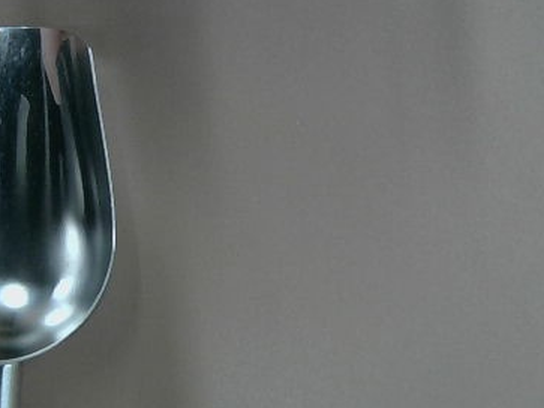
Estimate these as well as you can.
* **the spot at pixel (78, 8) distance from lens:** 31.7 cm
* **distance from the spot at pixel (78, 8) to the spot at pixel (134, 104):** 5.0 cm
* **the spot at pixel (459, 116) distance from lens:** 31.9 cm
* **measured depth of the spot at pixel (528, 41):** 31.6 cm
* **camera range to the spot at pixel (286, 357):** 32.7 cm
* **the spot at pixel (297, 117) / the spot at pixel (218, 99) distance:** 3.8 cm
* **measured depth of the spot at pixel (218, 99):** 31.9 cm
